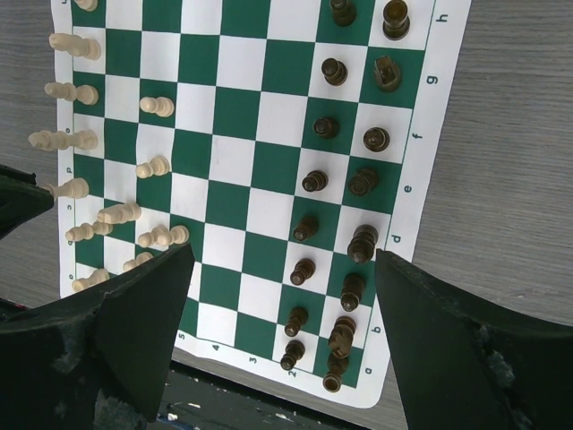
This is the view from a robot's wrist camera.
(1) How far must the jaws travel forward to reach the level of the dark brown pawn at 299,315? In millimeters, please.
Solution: 37
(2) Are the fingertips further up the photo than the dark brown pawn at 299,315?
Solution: yes
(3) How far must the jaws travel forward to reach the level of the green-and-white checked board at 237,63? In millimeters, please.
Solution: 176
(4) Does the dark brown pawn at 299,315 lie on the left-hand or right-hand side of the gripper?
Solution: right
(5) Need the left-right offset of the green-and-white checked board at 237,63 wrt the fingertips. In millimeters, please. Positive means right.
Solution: -36
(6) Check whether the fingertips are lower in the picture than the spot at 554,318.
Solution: no
